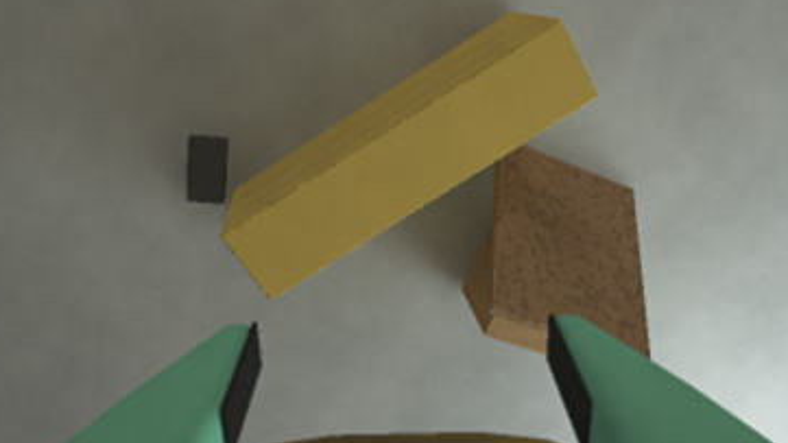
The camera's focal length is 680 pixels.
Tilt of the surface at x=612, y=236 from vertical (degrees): 37
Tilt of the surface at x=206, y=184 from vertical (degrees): 90
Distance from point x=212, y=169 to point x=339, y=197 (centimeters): 9.6
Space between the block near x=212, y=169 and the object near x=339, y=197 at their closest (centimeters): 0.5
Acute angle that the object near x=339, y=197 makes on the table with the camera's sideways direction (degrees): 32
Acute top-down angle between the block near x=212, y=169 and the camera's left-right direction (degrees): 83
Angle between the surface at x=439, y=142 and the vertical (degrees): 90
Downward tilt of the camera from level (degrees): 69
